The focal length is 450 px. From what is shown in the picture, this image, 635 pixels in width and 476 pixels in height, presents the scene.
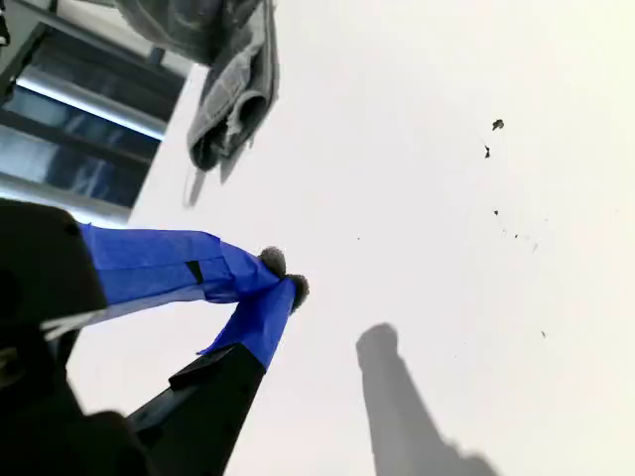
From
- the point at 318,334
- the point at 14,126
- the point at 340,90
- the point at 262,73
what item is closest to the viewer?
the point at 318,334

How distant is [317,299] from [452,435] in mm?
83

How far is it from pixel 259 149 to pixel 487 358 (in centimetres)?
22.4

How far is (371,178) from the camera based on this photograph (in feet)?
0.604

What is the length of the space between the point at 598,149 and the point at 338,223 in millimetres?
105

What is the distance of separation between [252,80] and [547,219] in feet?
0.933

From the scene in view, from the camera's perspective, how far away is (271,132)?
294 millimetres

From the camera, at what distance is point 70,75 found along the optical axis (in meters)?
2.509

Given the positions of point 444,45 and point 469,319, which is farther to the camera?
point 444,45

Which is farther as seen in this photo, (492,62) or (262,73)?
(262,73)

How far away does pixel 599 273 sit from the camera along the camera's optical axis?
0.334ft

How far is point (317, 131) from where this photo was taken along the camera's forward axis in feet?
0.783

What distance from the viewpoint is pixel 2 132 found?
233.5 cm

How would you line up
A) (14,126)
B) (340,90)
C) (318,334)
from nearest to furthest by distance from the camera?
(318,334) → (340,90) → (14,126)

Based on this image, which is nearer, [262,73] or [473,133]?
[473,133]

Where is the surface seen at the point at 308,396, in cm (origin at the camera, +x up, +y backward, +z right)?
(-6.2, -17.6, -0.5)

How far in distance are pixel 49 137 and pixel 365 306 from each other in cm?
286.4

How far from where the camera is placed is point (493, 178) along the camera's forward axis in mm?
134

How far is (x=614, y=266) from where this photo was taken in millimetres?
100

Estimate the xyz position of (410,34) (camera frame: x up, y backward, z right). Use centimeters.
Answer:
(8.7, -19.2, 3.8)

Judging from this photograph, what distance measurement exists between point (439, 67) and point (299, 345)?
0.125 meters

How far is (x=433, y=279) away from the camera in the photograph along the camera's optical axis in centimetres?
14.2

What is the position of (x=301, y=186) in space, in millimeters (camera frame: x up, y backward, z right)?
(27, -234, -11)
